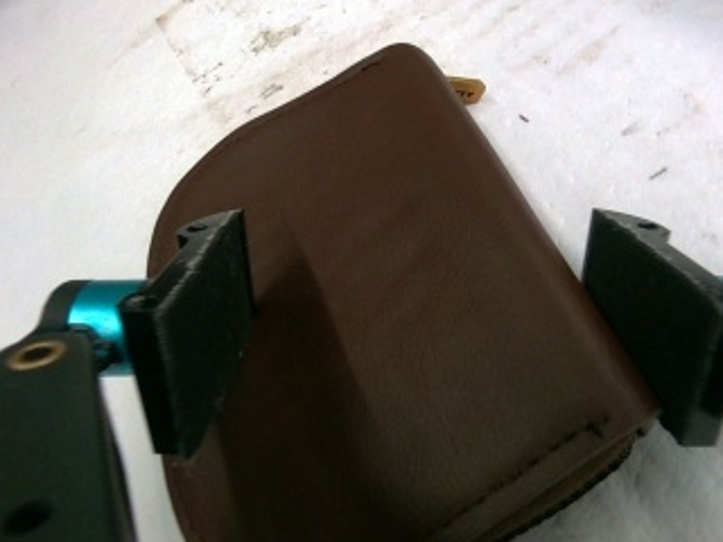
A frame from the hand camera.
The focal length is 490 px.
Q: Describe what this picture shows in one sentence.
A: A dark brown leather-like case with stitched edges lies on a scuffed white surface between the black jaws of a gripper.
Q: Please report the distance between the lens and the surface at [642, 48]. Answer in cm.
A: About 12.7 cm
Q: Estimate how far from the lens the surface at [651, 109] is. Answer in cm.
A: About 11.8 cm
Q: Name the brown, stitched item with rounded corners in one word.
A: Wallet
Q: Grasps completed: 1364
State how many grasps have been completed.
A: 1364 grasps have been completed.
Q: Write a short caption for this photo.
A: Gripper closing around a leather item
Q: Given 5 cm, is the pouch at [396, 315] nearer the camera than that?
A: No
